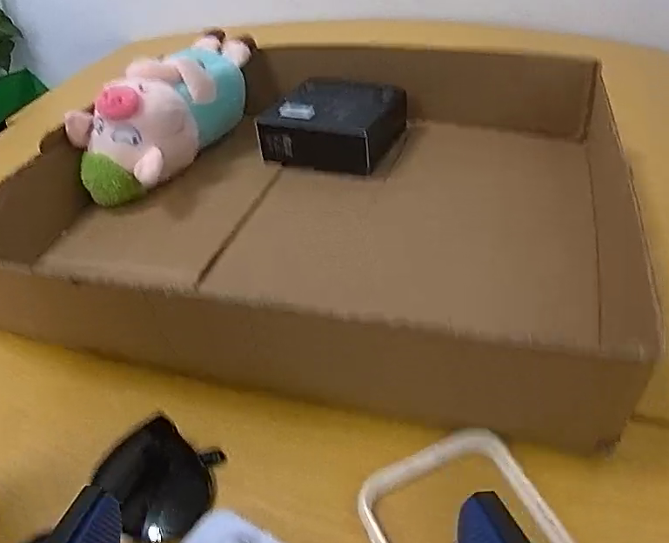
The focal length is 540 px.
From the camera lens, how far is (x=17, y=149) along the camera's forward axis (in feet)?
2.140

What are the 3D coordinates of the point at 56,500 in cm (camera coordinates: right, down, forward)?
(-14.4, 11.6, 23.2)

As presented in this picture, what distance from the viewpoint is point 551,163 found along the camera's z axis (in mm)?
430

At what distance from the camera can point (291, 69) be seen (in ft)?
1.667

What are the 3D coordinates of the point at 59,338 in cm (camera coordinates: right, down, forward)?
(-17.7, 4.0, 31.1)

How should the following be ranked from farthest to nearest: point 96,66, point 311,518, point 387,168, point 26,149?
point 96,66
point 26,149
point 387,168
point 311,518

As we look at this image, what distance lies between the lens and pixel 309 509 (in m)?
0.223

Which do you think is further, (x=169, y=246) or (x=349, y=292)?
(x=169, y=246)

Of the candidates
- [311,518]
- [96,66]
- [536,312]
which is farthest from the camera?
[96,66]

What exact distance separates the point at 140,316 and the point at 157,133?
21.4cm

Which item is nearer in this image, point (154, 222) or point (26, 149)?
point (154, 222)

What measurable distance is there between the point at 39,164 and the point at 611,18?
88.4 cm

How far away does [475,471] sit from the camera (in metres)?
0.229

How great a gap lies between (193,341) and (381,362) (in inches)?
3.76

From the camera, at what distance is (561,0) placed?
775mm

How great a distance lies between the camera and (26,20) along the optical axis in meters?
1.072

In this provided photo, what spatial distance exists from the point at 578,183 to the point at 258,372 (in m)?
0.305

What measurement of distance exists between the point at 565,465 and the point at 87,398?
266 mm

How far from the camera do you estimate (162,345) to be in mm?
269

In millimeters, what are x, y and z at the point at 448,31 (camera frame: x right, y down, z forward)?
(191, -398, 807)

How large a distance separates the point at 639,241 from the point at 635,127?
35.7 cm

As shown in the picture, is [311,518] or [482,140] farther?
[482,140]

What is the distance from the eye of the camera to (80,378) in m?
0.300
